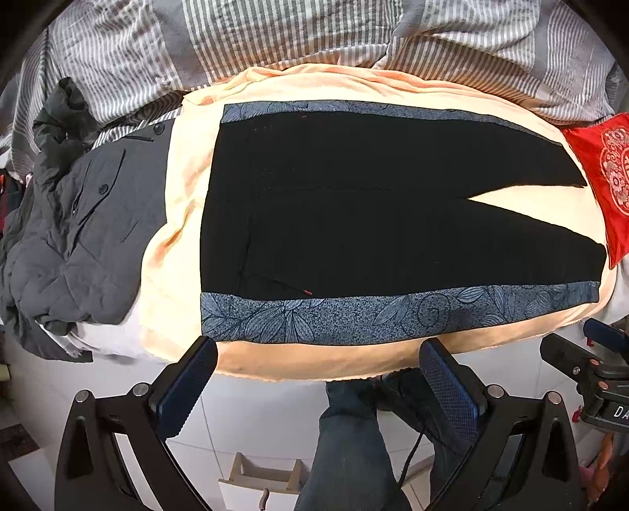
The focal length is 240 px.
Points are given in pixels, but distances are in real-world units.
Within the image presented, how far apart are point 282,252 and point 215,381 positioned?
0.778 metres

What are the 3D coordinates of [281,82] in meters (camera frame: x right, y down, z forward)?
(-0.069, -0.364, 0.367)

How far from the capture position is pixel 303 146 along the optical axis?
0.975ft

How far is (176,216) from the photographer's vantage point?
0.270 meters

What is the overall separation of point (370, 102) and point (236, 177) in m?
0.262

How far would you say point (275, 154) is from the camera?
0.290 metres

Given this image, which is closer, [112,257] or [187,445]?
[112,257]

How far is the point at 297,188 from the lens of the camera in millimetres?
291

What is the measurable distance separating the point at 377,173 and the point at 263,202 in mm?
159

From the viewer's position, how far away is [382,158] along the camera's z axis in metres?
0.316

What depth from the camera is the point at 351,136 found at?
311 millimetres

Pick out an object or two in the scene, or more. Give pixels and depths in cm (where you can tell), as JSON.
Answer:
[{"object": "dark grey jacket", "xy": [74, 219]}, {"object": "striped duvet", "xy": [274, 35]}, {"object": "peach sheet", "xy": [177, 219], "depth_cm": 27.0}]

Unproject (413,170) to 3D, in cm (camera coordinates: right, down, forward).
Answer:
(14.4, -14.7, 32.0)

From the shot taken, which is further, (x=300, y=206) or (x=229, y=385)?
(x=229, y=385)

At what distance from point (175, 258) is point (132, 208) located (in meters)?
0.161

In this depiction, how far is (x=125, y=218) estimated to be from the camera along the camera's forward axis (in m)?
0.316

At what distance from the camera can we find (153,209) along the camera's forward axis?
315mm
